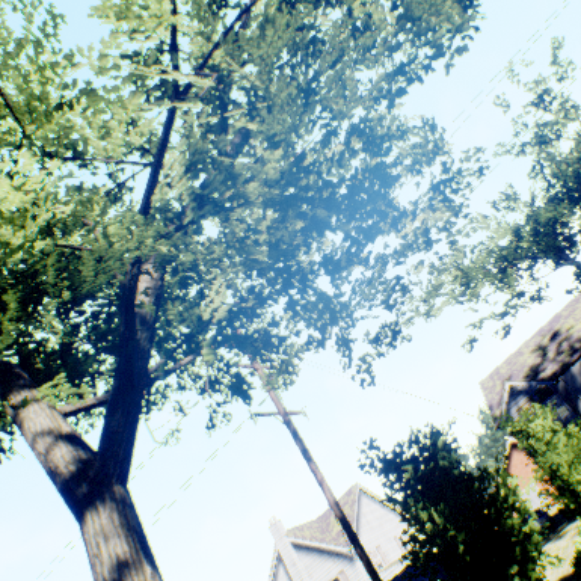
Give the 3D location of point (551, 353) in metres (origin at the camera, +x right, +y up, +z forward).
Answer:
(20.63, -4.97, 35.59)

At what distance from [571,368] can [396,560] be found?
68.4 feet

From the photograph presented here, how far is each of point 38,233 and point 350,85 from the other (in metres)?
2.96

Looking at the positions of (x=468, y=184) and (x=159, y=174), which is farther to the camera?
(x=468, y=184)

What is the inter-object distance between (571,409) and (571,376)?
2.38 meters

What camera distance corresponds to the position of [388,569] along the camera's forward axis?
118 ft

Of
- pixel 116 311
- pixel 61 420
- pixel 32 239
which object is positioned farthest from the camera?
pixel 116 311

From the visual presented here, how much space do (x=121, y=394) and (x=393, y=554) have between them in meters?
42.8

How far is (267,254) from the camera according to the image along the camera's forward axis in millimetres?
4215

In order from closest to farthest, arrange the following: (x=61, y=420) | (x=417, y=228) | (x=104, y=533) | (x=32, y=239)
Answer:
(x=32, y=239) < (x=104, y=533) < (x=61, y=420) < (x=417, y=228)

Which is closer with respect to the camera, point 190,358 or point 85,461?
point 85,461

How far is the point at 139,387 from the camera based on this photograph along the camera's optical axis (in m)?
5.08

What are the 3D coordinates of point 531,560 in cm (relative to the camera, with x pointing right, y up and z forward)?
(471, -522, 902)

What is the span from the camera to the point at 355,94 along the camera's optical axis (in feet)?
15.1

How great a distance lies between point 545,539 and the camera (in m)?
31.2

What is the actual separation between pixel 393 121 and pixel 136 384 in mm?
9808

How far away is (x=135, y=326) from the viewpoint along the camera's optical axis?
4.80 metres

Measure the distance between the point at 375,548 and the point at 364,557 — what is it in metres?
32.3

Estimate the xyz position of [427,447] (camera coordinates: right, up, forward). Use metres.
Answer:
(3.16, -3.53, 10.76)

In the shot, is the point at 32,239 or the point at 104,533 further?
the point at 104,533

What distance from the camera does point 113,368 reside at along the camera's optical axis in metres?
10.4

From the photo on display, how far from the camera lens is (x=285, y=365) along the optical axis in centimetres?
583

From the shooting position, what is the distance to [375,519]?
42.7m
